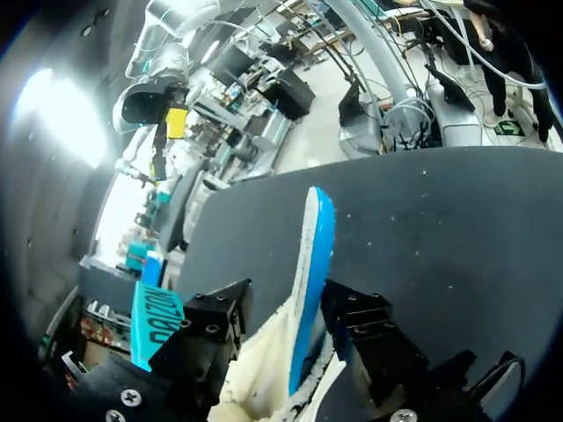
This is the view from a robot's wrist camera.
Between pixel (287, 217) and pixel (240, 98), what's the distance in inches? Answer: Around 95.8 in
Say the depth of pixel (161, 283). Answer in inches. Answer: Around 41.0 in
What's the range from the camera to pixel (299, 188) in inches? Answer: Around 11.5 in
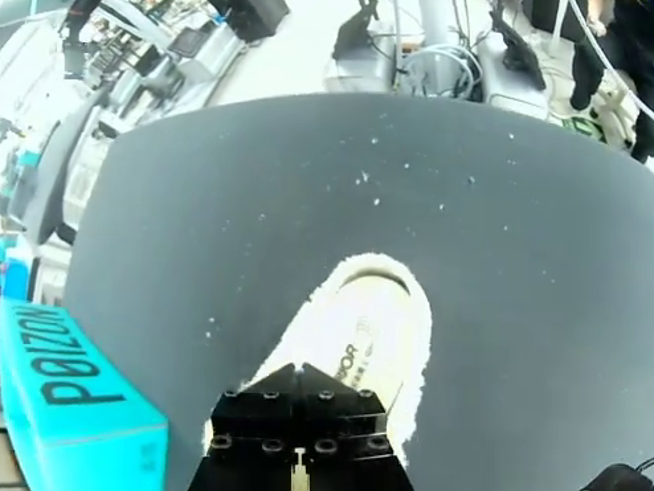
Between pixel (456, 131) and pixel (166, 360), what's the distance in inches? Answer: Around 14.0 in
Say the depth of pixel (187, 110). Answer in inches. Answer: Around 60.4 in
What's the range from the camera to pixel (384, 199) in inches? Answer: Around 8.3 in
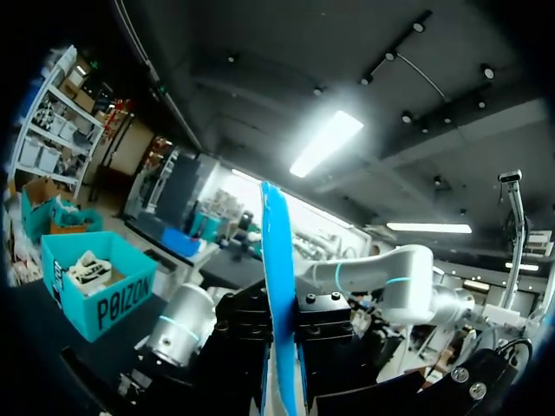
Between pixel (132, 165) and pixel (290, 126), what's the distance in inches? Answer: Around 144.9 in
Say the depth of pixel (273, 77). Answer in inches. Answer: Around 93.3 in
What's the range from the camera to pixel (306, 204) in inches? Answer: Around 248.9 in
